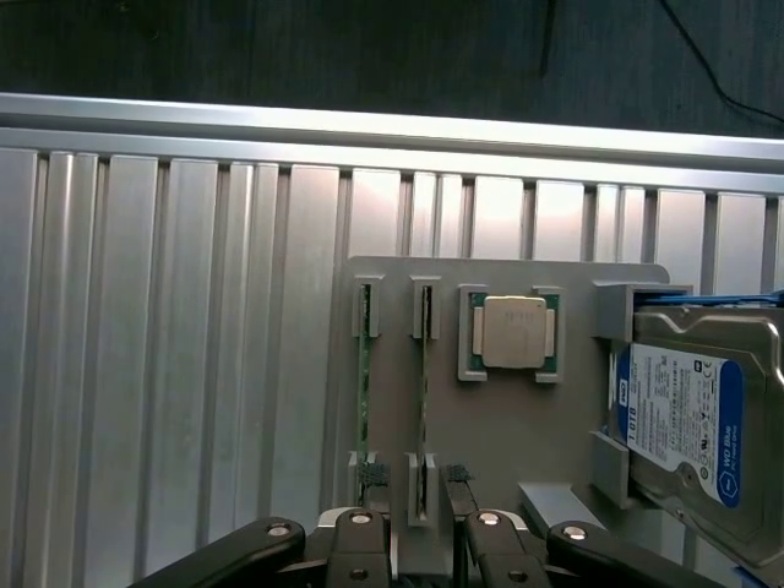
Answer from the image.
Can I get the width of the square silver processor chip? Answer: 0.038 m.
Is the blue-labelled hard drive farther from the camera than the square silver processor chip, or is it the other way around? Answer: The square silver processor chip.
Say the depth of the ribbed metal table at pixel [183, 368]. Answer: 0.310 m.
